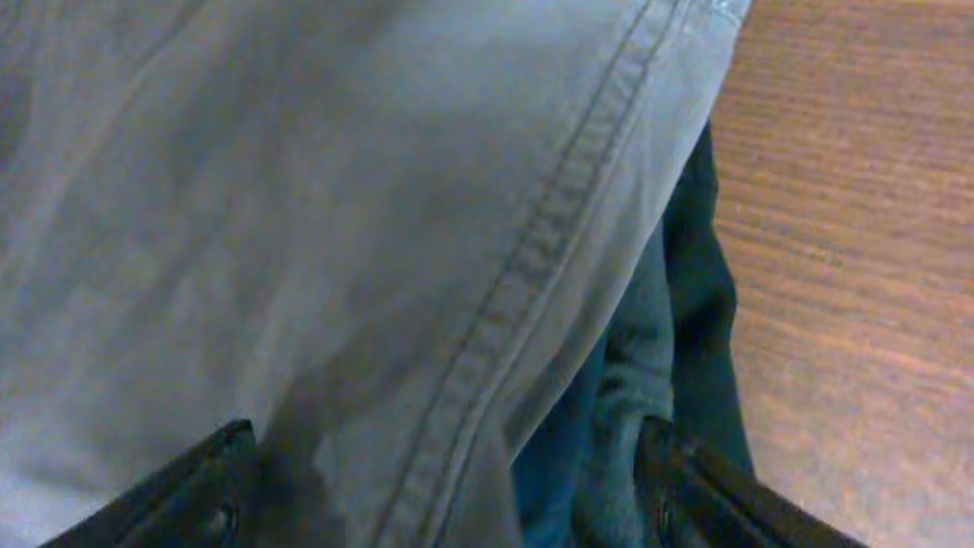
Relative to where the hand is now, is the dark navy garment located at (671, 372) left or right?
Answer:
Right
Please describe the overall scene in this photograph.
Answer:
A large piece of grey fabric with a stitched seam fills much of the view, with dark blue and dark greenish fabric visible beneath its right edge. A brown surface with a wood-grain appearance lies to the right. Two dark gripper tips are visible along the bottom of the image.
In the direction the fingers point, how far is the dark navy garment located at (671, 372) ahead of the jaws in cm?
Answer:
4.7 centimetres
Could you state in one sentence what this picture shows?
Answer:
The picture shows a close view of grey fabric lying over darker fabric on a brown wood-grained surface, with dark gripper tips at the lower edge.
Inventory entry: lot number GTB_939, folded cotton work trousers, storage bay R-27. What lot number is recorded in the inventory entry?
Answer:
The recorded lot number is GTB_939.
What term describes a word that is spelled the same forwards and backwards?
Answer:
Such a word is called a palindrome.
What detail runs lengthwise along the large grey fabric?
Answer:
A seam with parallel lines of stitching runs along the grey fabric.
